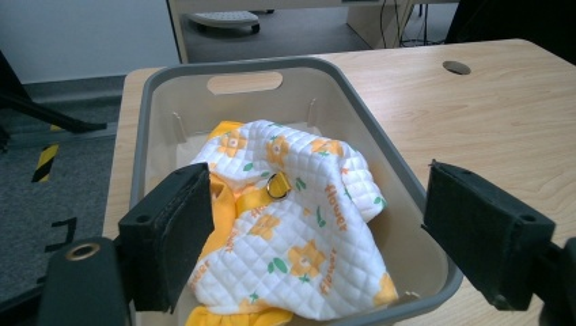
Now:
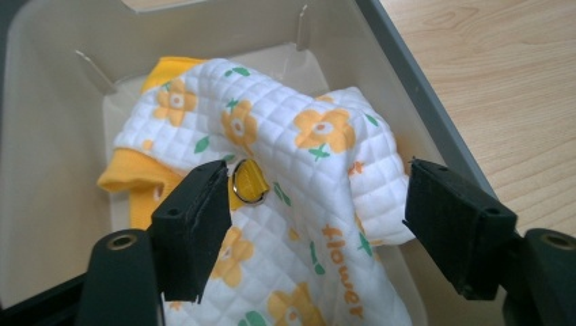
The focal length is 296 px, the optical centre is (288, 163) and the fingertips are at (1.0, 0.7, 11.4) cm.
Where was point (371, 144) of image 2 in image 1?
[352, 161]
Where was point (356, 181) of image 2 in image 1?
[344, 177]
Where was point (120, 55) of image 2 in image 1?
[196, 118]
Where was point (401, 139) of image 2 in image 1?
[372, 165]
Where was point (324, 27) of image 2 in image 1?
[325, 111]
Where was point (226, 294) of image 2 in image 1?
[262, 244]
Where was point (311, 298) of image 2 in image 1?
[317, 247]
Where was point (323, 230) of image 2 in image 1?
[325, 189]
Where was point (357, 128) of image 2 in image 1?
[344, 149]
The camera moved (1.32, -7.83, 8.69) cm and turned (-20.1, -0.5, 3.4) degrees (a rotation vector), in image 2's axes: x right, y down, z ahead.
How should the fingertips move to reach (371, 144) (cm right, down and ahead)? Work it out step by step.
Match in image 1: (352, 161)
Lens distortion: small
Without the rotation = (352, 161) rotated by (20.1, 0.5, -3.4) degrees = (356, 48)
Shift in y = 48 - 144 = -96 px
Pixels from centre = 48 - 163 = -115 px
Depth = (focal length * move down - pixels from centre * move ahead) / shift = (296 * (-7.83) - (-115) * 8.69) / (-96) = (-2317.68 - (-999.35)) / (-96) = -1318.33 / (-96) = 13.7 cm
Right of the camera = (x - centre x) * depth / focal length = (371 - 288) * 13.7 / 296 = 3.8 cm
Down from the camera = (y - centre y) * depth / focal length = (144 - 163) * 13.7 / 296 = -0.9 cm
From the fingertips = (right, down, depth) - fingertips = (3.8, -0.9, 13.7) - (1.0, 0.7, 11.4) = (2.8, -1.6, 2.3) cm
Would the fingertips close on that exact spot? no
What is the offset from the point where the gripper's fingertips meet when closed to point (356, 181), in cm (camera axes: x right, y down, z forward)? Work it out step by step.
Match in image 1: (344, 177)
Lens distortion: small
Without the rotation = (344, 177) rotated by (20.1, 0.5, -3.4) degrees = (347, 67)
Shift in y = 67 - 181 = -114 px
Pixels from centre = 67 - 163 = -96 px
Depth = (focal length * move down - pixels from centre * move ahead) / shift = (296 * (-7.83) - (-96) * 8.69) / (-114) = (-2317.68 - (-834.24)) / (-114) = -1483.44 / (-114) = 13.0 cm
Right of the camera = (x - centre x) * depth / focal length = (356 - 288) * 13.0 / 296 = 3.0 cm
Down from the camera = (y - centre y) * depth / focal length = (181 - 163) * 13.0 / 296 = 0.8 cm
From the fingertips = (right, down, depth) - fingertips = (3.0, 0.8, 13.0) - (1.0, 0.7, 11.4) = (2.0, 0.1, 1.6) cm
Would the fingertips close on that exact spot? no
